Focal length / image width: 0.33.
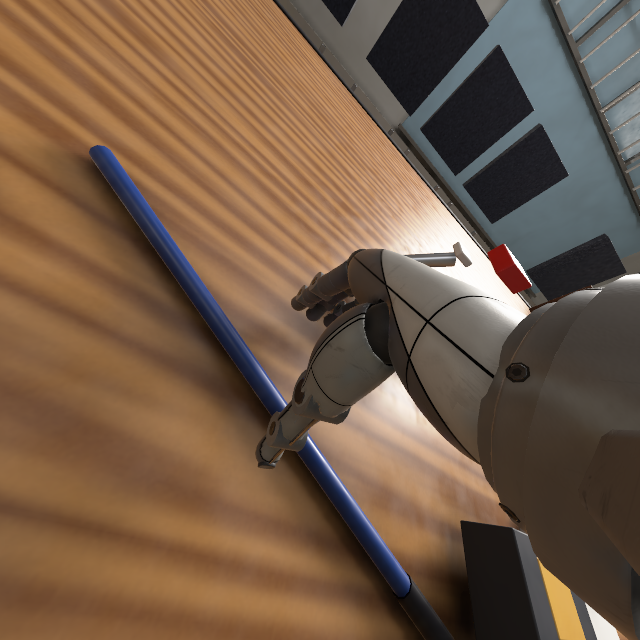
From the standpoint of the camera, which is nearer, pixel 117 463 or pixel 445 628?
pixel 117 463

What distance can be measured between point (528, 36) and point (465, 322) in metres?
3.388

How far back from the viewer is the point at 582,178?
2.507 m

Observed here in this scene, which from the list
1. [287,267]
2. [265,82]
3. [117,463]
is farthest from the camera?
[265,82]

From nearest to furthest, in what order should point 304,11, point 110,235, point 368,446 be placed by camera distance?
1. point 110,235
2. point 368,446
3. point 304,11

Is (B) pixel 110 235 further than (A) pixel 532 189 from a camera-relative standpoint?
No

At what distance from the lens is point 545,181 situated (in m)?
1.911

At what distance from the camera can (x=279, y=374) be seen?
22.0 centimetres

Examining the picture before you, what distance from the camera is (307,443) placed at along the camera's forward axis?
0.623 ft

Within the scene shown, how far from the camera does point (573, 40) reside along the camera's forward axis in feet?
6.155

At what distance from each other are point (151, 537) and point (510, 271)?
350 millimetres

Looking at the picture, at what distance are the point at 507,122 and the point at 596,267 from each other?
1519 millimetres

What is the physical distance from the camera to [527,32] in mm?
1919

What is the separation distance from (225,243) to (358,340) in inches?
8.39

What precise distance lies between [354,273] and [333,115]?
79.7 cm

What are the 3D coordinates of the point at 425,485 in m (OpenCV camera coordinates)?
(0.121, 0.190, 0.274)

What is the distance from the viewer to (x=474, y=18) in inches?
55.88

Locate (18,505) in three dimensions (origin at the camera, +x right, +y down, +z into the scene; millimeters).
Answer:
(-137, 85, 109)

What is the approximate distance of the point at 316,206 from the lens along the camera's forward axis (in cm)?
39.7

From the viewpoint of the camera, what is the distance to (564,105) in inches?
85.13

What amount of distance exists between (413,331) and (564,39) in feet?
11.416

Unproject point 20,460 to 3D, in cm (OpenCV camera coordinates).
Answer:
(-14.3, 6.7, 11.4)

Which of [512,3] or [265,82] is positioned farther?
[512,3]
